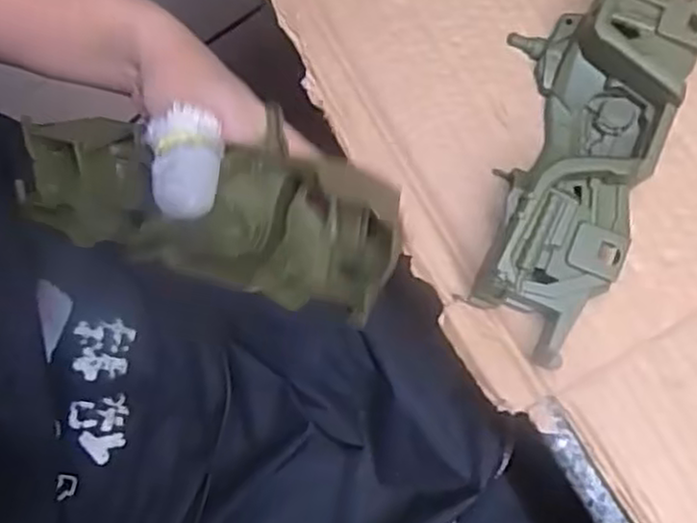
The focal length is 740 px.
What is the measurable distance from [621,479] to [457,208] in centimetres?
14.1

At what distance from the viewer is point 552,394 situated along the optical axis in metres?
0.34

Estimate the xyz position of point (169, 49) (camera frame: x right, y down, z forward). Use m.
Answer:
(-0.081, -0.096, 0.328)

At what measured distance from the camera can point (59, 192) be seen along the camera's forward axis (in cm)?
34.5

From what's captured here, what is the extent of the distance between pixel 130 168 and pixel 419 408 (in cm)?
22.2

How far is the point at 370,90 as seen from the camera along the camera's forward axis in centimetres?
35.5

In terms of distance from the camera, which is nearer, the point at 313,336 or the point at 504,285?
the point at 504,285

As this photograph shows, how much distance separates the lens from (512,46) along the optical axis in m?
0.36

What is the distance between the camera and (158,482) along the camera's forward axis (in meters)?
0.42

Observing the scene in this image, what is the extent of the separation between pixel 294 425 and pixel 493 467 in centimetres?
12.0

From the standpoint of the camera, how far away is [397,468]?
464 millimetres

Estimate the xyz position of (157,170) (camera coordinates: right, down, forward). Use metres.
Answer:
(-0.073, -0.035, 0.278)

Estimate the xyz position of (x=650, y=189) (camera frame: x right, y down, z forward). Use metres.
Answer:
(0.141, -0.033, 0.347)

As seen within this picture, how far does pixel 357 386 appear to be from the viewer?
462mm

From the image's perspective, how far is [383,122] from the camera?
353mm

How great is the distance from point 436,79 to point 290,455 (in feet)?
0.77

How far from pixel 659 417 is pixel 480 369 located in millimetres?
81

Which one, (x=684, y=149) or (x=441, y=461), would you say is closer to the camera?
(x=684, y=149)

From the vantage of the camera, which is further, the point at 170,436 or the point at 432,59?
the point at 170,436

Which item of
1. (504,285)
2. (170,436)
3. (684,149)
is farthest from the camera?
(170,436)

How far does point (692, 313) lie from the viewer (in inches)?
13.39

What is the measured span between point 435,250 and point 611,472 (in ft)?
0.41

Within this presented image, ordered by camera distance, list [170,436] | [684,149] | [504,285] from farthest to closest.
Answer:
[170,436] > [684,149] > [504,285]
